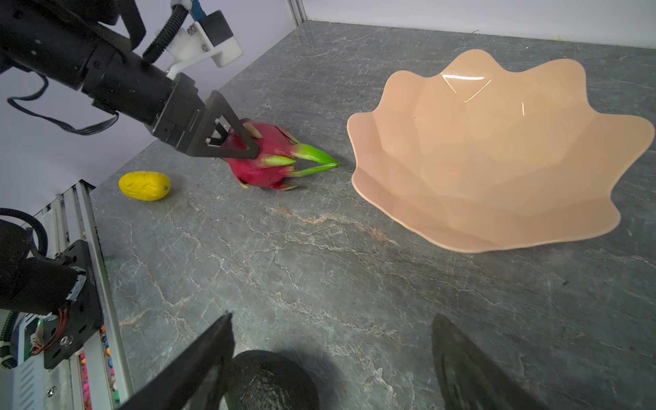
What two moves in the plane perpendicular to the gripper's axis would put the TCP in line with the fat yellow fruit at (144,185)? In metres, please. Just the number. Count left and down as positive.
+0.316, +0.073

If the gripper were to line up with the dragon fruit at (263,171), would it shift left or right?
left

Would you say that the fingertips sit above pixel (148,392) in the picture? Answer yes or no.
yes

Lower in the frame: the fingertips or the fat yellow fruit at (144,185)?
the fingertips

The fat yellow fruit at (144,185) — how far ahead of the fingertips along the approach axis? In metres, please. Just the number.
0.300

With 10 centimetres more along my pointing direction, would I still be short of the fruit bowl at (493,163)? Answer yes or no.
yes

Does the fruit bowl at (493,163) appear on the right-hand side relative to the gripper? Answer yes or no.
yes

